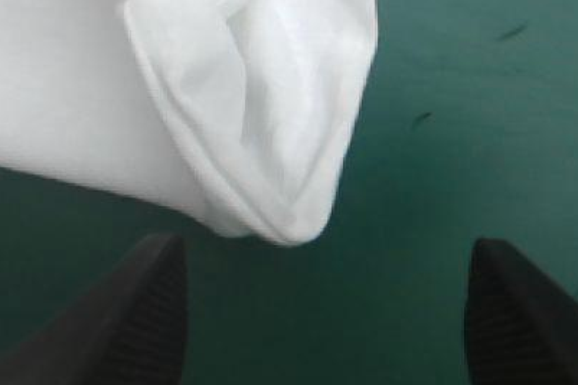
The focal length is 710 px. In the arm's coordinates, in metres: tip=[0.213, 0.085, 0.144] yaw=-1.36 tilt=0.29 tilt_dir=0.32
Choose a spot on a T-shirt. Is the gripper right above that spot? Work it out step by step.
T-shirt: pixel (284, 212)
Spot straight below the gripper: (330, 218)
Gap right in the image ≈ -0.011 m
Gap up in the image ≈ 0.002 m
Image right, in the arm's axes = (cos(yaw), sin(yaw)) = (cos(-1.36), sin(-1.36)) = (0.209, -0.978)
Image up, in the arm's axes = (-sin(yaw), cos(yaw)) = (0.978, 0.209)
Move = gap right × image right + gap up × image up = -0.011 × (0.209, -0.978) + 0.002 × (0.978, 0.209) = (0.000, 0.011) m
Target = tip + move = (0.213, 0.085) + (0.000, 0.011) = (0.213, 0.096) m
Length of the move = √(0.000² + 0.011²) = 0.011 m
Lined up (within 0.02 m)? 0.011 < 0.02, so yes
